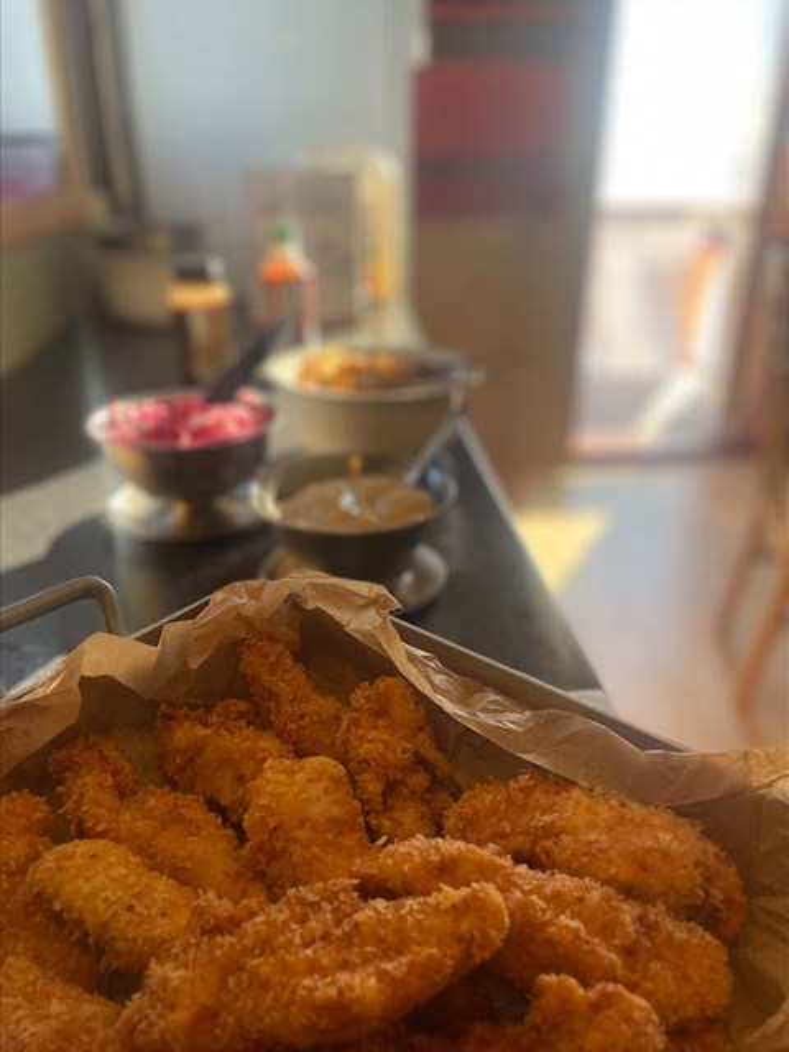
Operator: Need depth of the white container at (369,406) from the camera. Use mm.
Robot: Around 1188 mm.
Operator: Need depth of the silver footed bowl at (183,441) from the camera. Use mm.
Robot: Around 1117 mm.
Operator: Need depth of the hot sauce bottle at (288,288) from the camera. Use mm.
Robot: Around 1497 mm.
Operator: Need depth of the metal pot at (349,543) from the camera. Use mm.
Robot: Around 961 mm.
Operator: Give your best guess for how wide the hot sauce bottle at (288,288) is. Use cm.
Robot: Around 6.6 cm.
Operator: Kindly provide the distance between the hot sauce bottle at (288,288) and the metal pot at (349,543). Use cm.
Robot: Around 60.7 cm.
